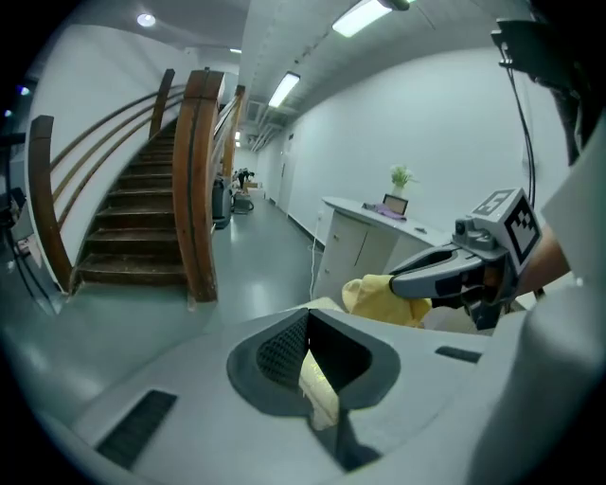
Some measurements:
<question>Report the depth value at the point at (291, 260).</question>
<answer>~1.54m</answer>
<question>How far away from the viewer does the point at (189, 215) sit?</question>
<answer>~0.58m</answer>
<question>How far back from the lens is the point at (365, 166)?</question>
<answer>~1.20m</answer>
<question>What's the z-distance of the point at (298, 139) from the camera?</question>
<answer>~2.55m</answer>
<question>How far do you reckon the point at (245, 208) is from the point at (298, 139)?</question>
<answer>~1.77m</answer>
